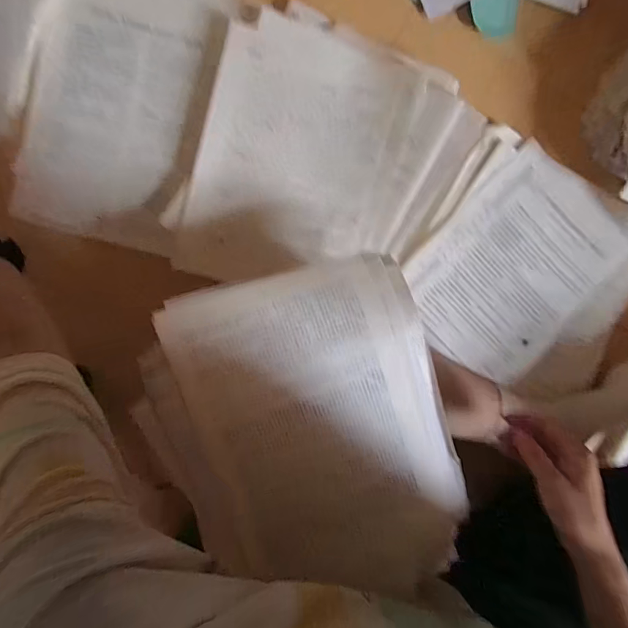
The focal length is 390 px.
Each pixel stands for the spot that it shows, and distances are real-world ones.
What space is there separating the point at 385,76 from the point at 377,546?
489 mm

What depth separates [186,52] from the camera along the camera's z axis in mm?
445

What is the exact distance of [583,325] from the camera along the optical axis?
1.644 ft

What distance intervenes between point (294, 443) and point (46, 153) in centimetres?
42.4

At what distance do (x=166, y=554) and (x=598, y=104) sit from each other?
0.627m

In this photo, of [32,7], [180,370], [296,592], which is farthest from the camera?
[32,7]

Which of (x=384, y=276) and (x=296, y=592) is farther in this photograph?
(x=384, y=276)

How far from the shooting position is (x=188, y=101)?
1.486 feet

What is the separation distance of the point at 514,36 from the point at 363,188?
25.7 centimetres

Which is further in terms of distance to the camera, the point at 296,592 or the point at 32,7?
the point at 32,7

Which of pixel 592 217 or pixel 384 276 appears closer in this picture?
pixel 384 276

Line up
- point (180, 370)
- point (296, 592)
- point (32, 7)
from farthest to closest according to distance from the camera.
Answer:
point (32, 7) → point (180, 370) → point (296, 592)

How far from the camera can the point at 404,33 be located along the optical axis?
0.459 meters

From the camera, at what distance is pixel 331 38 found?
424mm

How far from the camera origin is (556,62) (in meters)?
0.468

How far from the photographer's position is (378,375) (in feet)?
1.184

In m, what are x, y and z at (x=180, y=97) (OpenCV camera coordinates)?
(-0.153, -0.249, 0.451)

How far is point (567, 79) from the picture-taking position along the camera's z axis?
47.5 cm

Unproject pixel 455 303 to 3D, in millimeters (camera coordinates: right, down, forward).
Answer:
(178, -13, 497)

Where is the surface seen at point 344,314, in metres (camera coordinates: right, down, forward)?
(0.027, 0.001, 0.355)

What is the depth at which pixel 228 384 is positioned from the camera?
35.0cm

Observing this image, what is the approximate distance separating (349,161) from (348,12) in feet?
0.543

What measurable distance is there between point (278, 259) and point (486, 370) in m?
0.298
